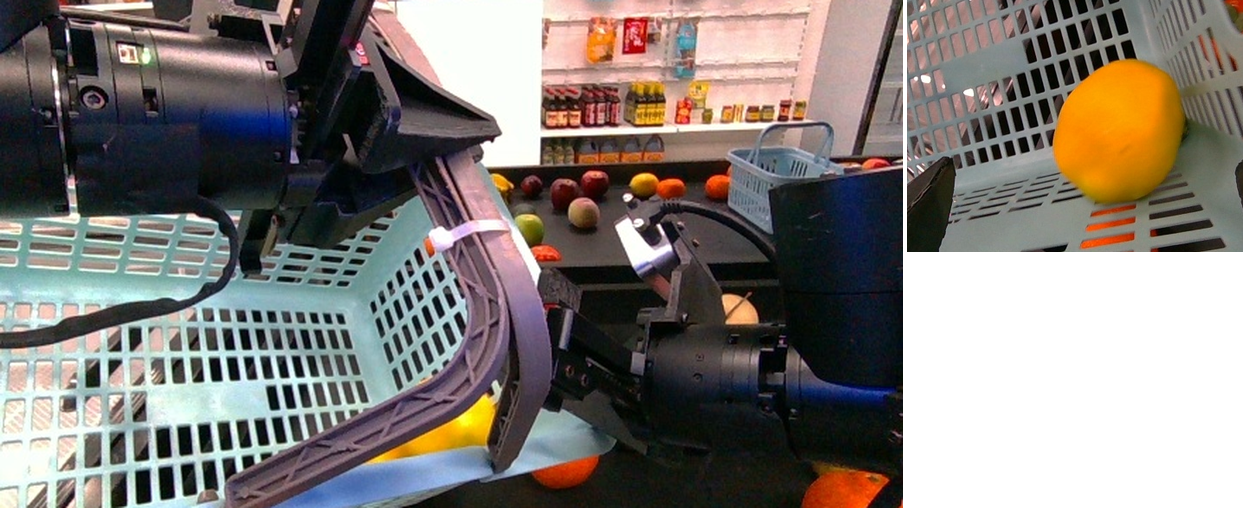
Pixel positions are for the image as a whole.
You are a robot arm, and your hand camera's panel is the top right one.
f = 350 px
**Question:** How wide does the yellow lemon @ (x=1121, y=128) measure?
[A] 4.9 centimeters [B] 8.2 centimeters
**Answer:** B

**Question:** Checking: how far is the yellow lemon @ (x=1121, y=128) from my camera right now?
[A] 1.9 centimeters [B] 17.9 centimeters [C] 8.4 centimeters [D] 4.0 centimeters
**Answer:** B

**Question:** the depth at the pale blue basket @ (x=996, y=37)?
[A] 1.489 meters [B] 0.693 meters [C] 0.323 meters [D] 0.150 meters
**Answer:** C

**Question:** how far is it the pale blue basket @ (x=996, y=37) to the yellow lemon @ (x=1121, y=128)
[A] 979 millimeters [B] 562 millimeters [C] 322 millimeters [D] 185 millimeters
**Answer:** D

